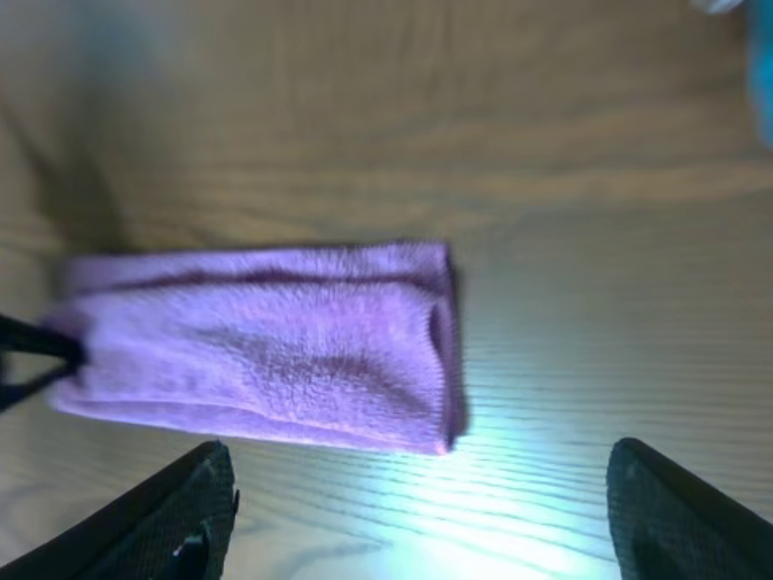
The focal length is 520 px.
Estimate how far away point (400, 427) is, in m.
0.29
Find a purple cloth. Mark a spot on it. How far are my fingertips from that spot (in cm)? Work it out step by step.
Where the fingertips would meet: at (412, 479), depth ≈ 9.5 cm
Purple cloth: at (277, 345), depth ≈ 32.1 cm
Forward = object depth - fingertip depth = 32.1 - 9.5 = 22.6 cm
Right of the fingertips ≈ -8.3 cm
Down from the fingertips ≈ 0.1 cm
Straight-line distance = √(forward² + right² + down²) = √(22.6² + (-8.3)² + 0.1²) = 24.1 cm
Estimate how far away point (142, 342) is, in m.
0.37
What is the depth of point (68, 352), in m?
0.38
